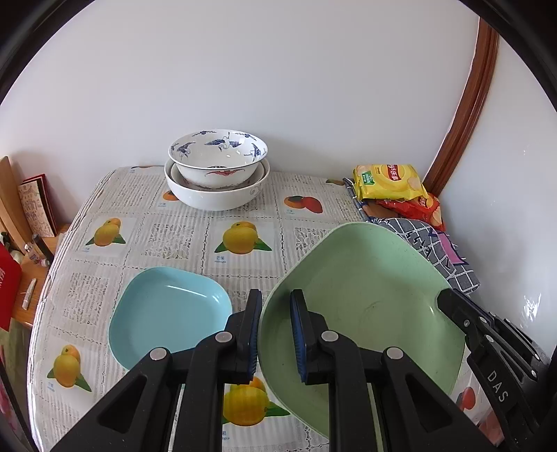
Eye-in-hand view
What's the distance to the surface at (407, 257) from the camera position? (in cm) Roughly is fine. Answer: 15
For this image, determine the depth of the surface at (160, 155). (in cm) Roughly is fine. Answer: 43
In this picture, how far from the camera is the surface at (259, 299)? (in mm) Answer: 105
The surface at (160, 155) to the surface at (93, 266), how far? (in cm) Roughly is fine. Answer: 31
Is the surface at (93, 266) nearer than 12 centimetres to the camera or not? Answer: No
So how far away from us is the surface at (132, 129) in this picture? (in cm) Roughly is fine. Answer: 37
